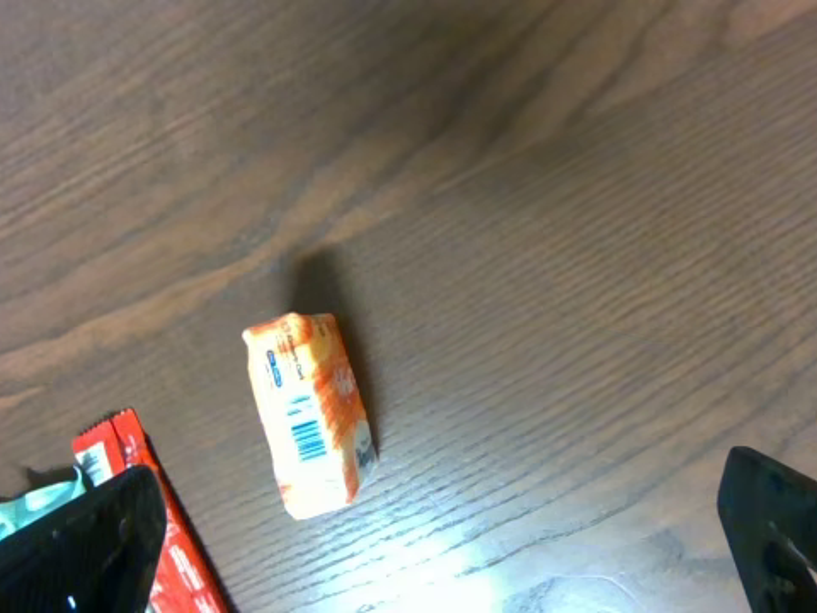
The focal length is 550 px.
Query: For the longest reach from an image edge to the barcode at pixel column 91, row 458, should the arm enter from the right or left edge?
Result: right
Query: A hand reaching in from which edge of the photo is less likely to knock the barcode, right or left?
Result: right
